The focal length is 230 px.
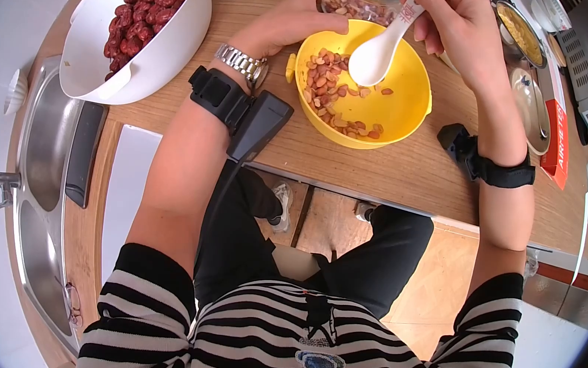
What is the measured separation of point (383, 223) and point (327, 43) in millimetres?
559

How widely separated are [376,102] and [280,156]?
4.72 inches

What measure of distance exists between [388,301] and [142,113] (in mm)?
584

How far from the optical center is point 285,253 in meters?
0.545

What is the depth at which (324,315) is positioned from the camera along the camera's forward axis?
0.750ft

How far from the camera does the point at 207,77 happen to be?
0.175 meters

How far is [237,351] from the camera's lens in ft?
0.494

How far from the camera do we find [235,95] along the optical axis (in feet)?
0.620

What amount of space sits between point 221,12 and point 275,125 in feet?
0.669

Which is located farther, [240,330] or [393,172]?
[393,172]

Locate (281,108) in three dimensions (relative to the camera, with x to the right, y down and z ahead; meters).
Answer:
(-0.010, -0.066, 0.194)

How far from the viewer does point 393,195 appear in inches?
9.09

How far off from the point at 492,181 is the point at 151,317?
304mm

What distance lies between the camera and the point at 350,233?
97.5 centimetres

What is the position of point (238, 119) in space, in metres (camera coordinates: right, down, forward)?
(-0.050, -0.058, 0.197)

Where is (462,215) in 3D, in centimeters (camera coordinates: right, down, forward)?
(21.1, 4.3, 22.9)

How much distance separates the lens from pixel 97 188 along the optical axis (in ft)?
0.800

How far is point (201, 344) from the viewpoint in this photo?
144mm

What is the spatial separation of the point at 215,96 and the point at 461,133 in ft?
0.784
